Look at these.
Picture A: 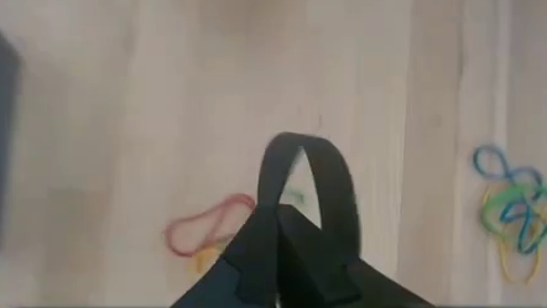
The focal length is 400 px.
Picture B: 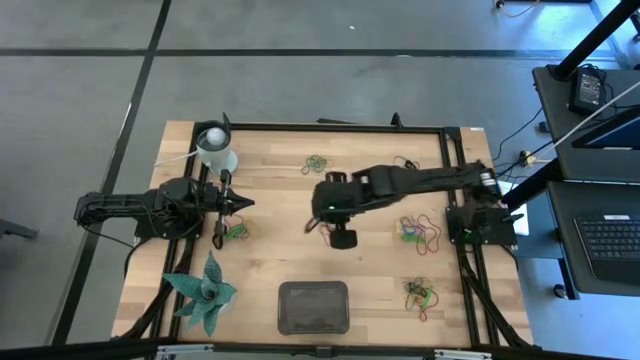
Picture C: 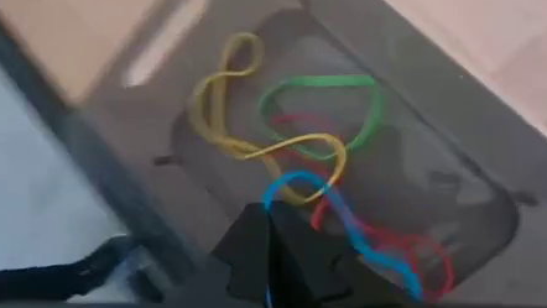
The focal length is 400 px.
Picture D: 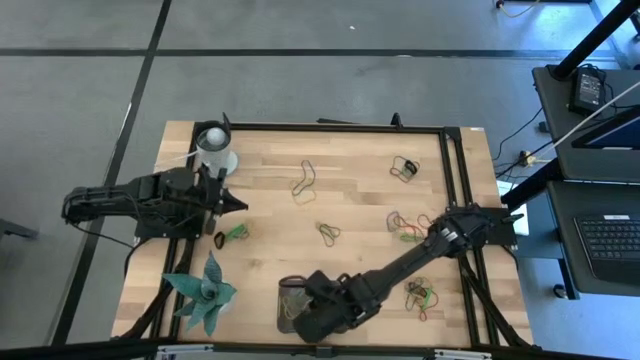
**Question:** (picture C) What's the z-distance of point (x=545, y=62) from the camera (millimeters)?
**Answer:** The estimated depth of point (x=545, y=62) from the camera is 206 mm.

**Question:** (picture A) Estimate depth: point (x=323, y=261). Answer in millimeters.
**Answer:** Point (x=323, y=261) has a depth from the camera of 73 mm.

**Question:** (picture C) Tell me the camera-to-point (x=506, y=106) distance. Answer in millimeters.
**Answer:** The camera sees point (x=506, y=106) at a depth of 210 mm.

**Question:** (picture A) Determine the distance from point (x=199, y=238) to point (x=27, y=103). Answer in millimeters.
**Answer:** The distance separating point (x=199, y=238) and point (x=27, y=103) is roughly 169 mm.

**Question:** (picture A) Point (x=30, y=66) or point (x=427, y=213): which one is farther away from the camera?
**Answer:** Checking point (x=30, y=66) against point (x=427, y=213), the farther from the camera turns out to be point (x=427, y=213).

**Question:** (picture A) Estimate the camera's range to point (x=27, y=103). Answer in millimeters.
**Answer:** The estimated depth of point (x=27, y=103) from the camera is 288 mm.

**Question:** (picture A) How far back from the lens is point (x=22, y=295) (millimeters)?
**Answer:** Measured from the camera, point (x=22, y=295) is 273 mm away.

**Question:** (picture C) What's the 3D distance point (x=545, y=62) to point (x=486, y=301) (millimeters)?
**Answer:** The estimated distance from point (x=486, y=301) to point (x=545, y=62) is 120 mm.

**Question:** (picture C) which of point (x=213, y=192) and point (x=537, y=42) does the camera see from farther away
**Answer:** Looking at point (x=213, y=192) and point (x=537, y=42), the one further back is point (x=213, y=192).

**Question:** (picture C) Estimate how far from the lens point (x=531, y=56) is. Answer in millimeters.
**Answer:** In camera coordinates, point (x=531, y=56) has a depth of 207 mm.

